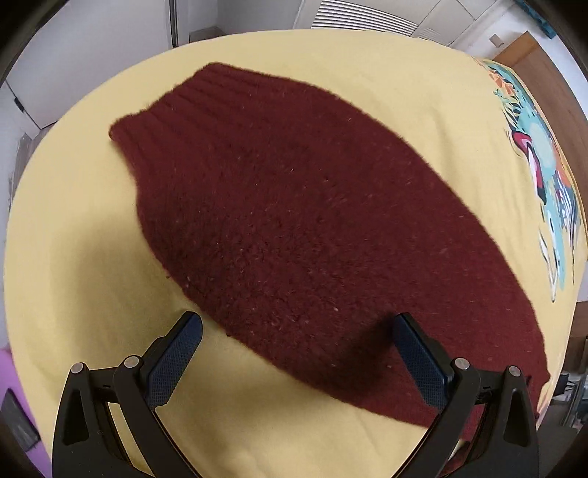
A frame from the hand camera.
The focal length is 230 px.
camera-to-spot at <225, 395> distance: 0.09m
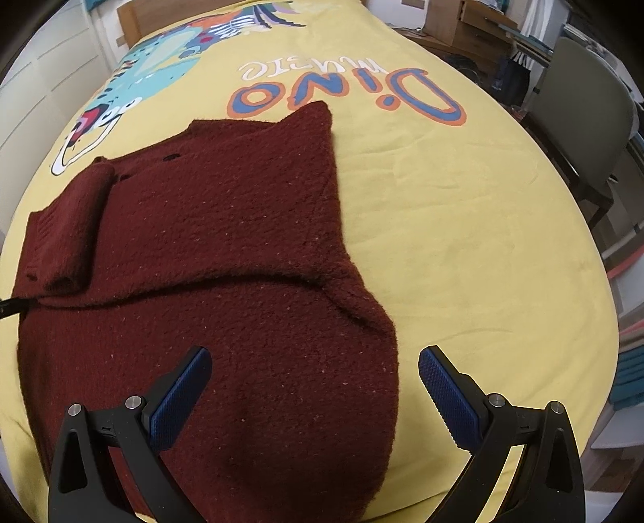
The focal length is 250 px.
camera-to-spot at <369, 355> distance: 0.15m
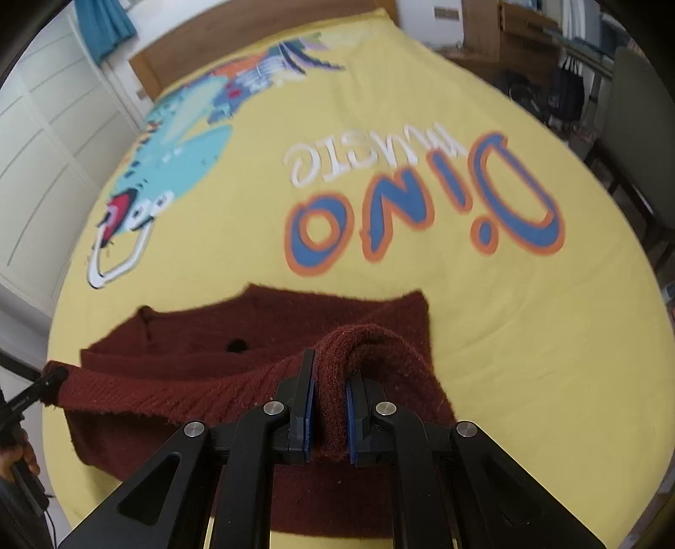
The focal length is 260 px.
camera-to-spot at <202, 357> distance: 0.22m
